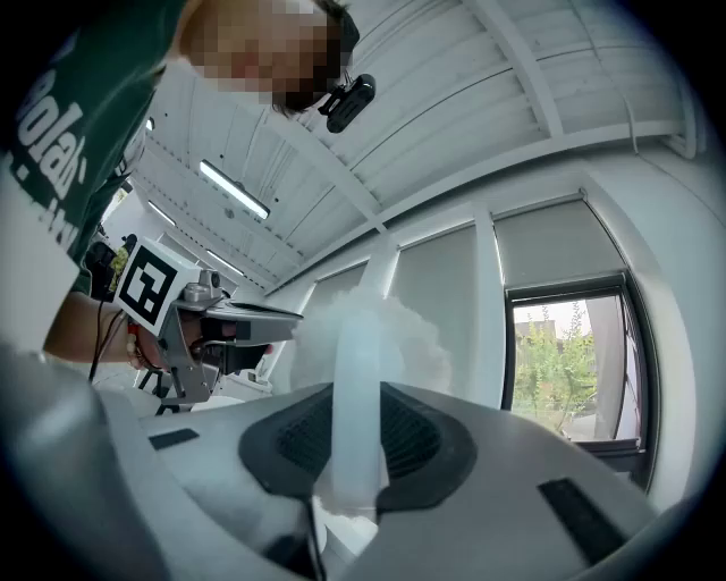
[INFO] the point at x=269, y=365 distance from viewpoint: 1.9 m
[INFO] the point at x=376, y=276 distance from viewpoint: 1.4 m
[INFO] the point at x=298, y=161 distance from viewpoint: 1.3 m
[INFO] the point at x=279, y=283 distance from viewpoint: 3.4 m
[INFO] the point at x=277, y=212 distance from viewpoint: 1.9 m
[INFO] the point at x=438, y=188 distance from viewpoint: 1.1 m
